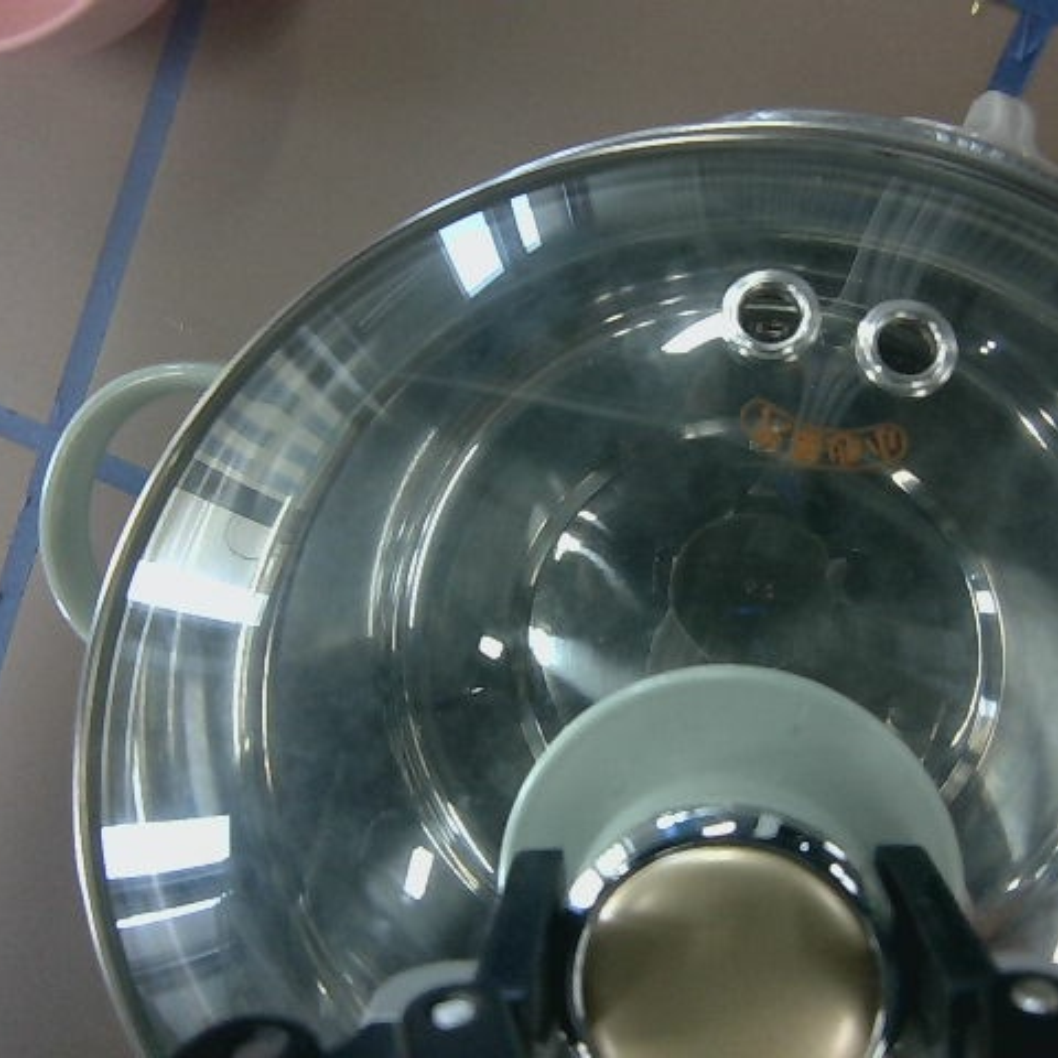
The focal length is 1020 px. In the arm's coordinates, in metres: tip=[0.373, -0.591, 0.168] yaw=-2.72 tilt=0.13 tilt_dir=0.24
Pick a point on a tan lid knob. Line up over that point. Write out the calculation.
Tan lid knob: pixel (735, 970)
Where the gripper would land: (717, 905)
Gap right in the picture ≈ 0.004 m
Gap up in the picture ≈ 0.005 m (measured parallel to the ground, though from here the point appears below the landing spot)
Picture right, in the arm's axes = (cos(yaw), sin(yaw)) = (cos(-2.72), sin(-2.72)) = (-0.912, -0.409)
Picture up, in the arm's axes = (-sin(yaw), cos(yaw)) = (0.409, -0.912)
Move = gap right × picture right + gap up × picture up = 0.004 × (-0.912, -0.409) + 0.005 × (0.409, -0.912) = (-0.002, -0.006) m
Goal = tip + move = (0.373, -0.591) + (-0.002, -0.006) = (0.371, -0.597) m
Distance to move = √((-0.002)² + (-0.006)²) = 0.006 m
Already lined up (within 0.02 m)? 0.006 < 0.02, so yes
